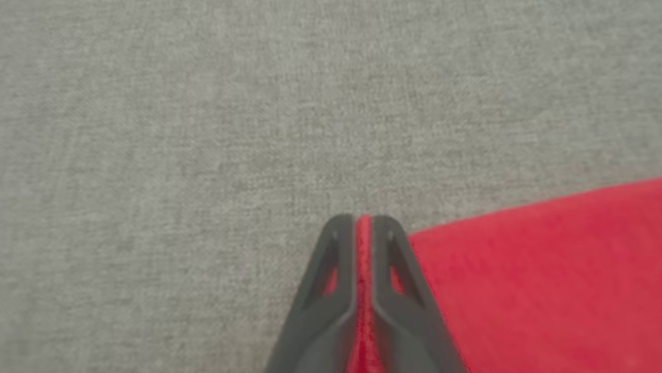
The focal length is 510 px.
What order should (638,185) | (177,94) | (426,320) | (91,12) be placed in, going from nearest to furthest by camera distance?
(426,320)
(638,185)
(177,94)
(91,12)

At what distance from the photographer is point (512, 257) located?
0.293 ft

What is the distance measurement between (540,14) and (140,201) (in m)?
0.106

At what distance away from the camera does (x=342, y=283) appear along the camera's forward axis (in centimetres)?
8.0

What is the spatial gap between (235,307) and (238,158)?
1.28 inches

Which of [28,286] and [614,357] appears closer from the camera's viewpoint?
[614,357]

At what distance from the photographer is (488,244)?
9.1cm

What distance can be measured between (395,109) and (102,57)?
0.078 meters

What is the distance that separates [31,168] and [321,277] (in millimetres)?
75

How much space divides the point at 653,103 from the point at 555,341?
0.202 ft

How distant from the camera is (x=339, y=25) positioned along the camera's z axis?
0.422ft

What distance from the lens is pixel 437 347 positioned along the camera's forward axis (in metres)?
0.069

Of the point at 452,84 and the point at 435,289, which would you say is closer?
the point at 435,289

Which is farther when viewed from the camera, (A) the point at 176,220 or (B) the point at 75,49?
(B) the point at 75,49

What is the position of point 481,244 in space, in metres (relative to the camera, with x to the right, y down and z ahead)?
(0.028, 0.011, 0.091)

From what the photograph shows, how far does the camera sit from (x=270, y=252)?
0.321 feet

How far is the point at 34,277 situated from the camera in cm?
10.2

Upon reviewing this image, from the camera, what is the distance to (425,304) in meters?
0.075

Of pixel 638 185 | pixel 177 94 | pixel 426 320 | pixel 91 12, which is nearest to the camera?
pixel 426 320

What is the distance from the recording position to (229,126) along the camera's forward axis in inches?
4.52

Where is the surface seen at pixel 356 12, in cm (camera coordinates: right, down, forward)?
(0.7, -4.6, 13.1)

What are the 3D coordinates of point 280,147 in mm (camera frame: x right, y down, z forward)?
(-11, -8, 110)
